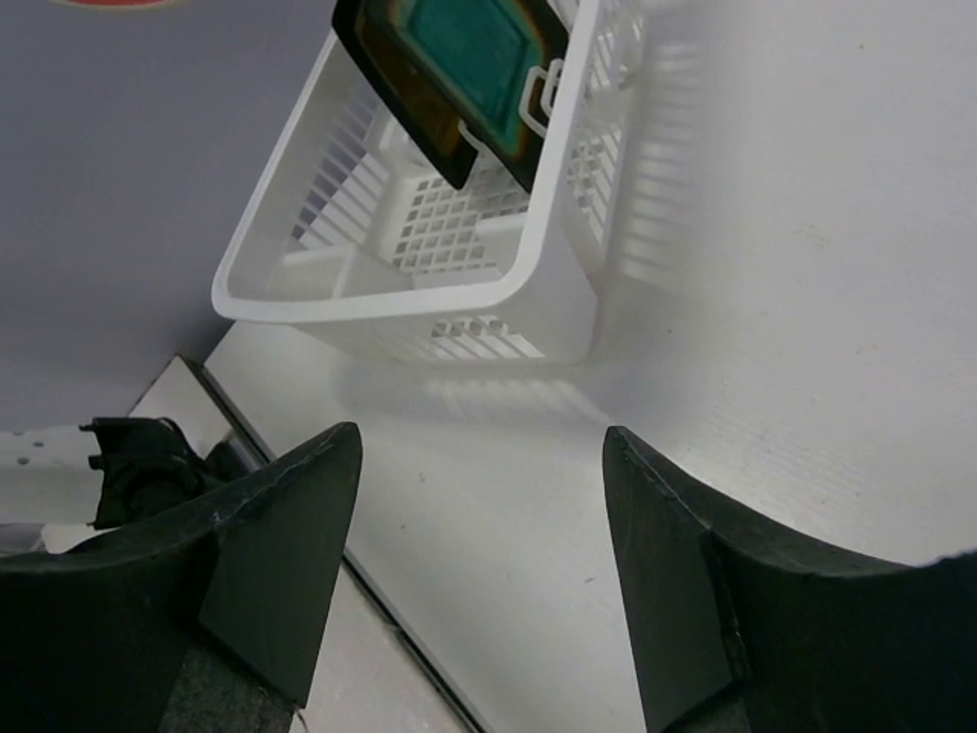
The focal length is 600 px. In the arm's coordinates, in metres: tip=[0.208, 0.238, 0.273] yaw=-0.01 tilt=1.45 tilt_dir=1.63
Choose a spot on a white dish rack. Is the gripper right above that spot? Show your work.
White dish rack: pixel (357, 251)
Going straight down, the gripper lands at: (721, 606)
Offset right in the picture ~ -0.211 m
Offset up in the picture ~ 0.272 m
Picture right, in the arm's axes = (cos(yaw), sin(yaw)) = (cos(-0.01), sin(-0.01)) = (1.000, -0.010)
Picture up, in the arm's axes = (-sin(yaw), cos(yaw)) = (0.010, 1.000)
Move = offset right * picture right + offset up * picture up = -0.211 * (1.000, -0.010) + 0.272 * (0.010, 1.000) = (-0.208, 0.274) m
Target = tip + move = (0.208, 0.238) + (-0.208, 0.274) = (0.000, 0.512) m
Length of the move = sqrt((-0.208)**2 + 0.274**2) = 0.344 m
Lined up (within 0.02 m)? 0.344 >= 0.02, so no
